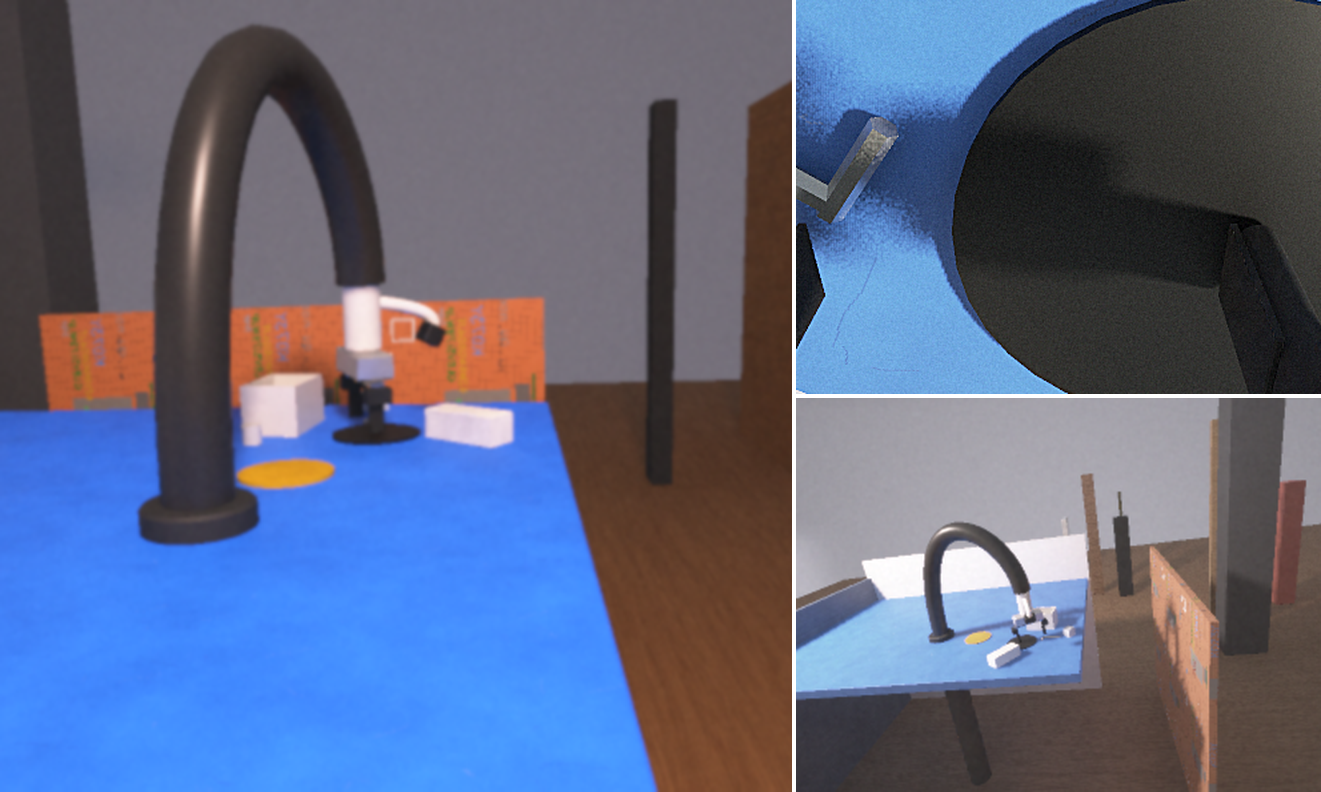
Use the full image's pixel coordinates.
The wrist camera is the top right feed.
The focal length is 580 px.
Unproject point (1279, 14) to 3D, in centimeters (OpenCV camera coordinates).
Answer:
(3.4, -2.8, 8.7)

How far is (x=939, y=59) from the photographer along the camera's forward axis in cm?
9.8

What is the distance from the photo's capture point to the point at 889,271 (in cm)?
12.5

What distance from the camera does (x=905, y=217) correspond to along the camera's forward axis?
0.384 ft

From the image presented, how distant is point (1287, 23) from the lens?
8.8 cm

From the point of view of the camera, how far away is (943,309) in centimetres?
13.0

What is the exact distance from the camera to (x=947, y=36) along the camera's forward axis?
0.315 feet

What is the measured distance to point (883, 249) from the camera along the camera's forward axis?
0.399 ft

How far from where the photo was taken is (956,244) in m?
0.115

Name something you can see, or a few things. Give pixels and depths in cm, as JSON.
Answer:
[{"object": "coaster", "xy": [1190, 156], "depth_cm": 10.1}]
